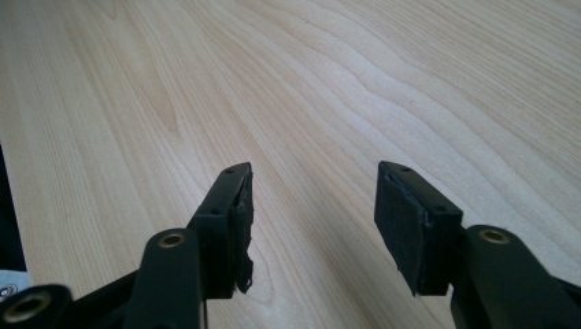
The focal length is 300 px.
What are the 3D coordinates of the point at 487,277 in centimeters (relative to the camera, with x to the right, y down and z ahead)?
(3.7, 2.1, 5.5)

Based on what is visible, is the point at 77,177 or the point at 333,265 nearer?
the point at 333,265

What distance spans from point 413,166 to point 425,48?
0.074 m

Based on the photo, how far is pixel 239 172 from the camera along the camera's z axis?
0.309 feet

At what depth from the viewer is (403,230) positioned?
79 millimetres

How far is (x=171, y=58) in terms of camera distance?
21.7cm

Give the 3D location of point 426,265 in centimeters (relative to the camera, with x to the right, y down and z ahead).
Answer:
(3.3, 2.4, 7.1)

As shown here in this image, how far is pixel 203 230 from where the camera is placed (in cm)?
7.0

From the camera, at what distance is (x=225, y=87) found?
0.640ft

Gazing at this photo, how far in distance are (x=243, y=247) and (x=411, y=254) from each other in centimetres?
4.3

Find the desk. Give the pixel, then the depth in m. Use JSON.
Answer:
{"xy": [343, 82], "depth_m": 0.175}

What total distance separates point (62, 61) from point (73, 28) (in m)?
0.036

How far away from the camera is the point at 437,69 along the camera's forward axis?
164 millimetres

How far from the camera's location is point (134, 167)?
188mm

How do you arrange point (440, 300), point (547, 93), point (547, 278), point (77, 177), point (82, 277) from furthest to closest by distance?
point (77, 177)
point (82, 277)
point (547, 93)
point (440, 300)
point (547, 278)

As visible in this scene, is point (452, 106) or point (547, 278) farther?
point (452, 106)

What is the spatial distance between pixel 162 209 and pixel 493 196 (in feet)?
0.562

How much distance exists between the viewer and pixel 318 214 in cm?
15.0
